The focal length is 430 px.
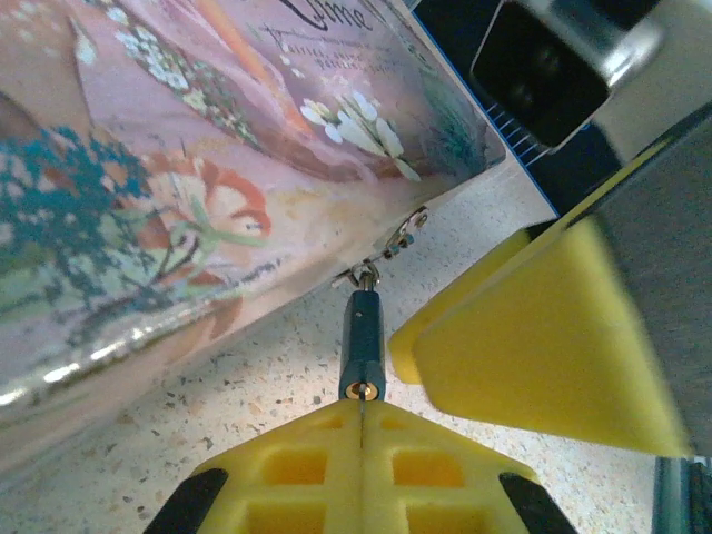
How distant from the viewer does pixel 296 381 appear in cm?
16.3

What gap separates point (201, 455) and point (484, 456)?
0.300 ft

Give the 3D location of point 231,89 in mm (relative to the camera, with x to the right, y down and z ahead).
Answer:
(-24, -35, 85)

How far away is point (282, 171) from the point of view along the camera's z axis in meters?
0.084

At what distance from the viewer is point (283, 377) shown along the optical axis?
16.0cm

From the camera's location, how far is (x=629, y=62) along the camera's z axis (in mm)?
110

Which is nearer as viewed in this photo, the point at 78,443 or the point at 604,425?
the point at 604,425

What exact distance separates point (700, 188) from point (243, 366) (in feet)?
0.440

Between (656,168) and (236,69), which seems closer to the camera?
(656,168)

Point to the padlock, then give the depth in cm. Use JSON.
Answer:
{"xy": [363, 334], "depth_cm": 10.6}

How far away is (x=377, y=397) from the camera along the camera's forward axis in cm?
9.9

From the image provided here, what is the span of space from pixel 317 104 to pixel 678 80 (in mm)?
92

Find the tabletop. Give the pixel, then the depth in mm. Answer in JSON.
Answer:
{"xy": [223, 423], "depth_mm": 136}

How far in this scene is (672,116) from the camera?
0.114 meters

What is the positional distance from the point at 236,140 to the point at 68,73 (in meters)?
0.027

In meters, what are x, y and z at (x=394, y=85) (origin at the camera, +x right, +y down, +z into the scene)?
(0.013, -0.059, 0.141)

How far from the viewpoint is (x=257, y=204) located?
0.247 feet

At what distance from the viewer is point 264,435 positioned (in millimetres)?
75

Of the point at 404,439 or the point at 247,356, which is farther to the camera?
the point at 247,356

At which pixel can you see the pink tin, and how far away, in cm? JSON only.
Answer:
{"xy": [167, 168], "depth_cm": 6.6}
